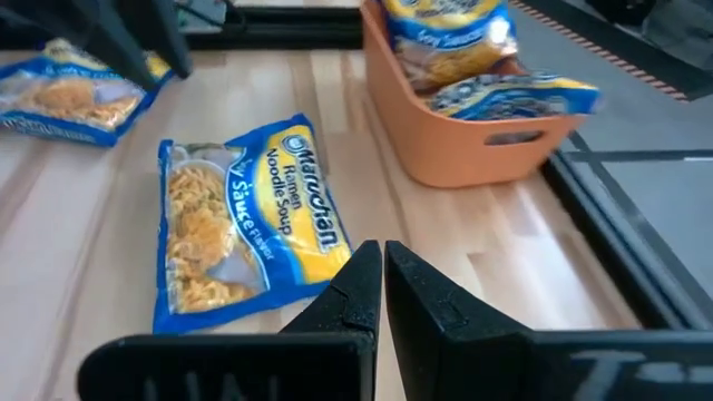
Q: Can you tell me whether point (171, 267) or point (489, 56) is closer to the camera?
A: point (171, 267)
Q: Can you tell me whether point (97, 88) or point (79, 222) is closer to the camera?
A: point (79, 222)
Q: Can you tell me whether point (201, 204) or point (488, 241) is closer to the camera?
A: point (201, 204)
Q: i need the depth for point (595, 290)
Answer in inches. Digits only.
A: 9.7
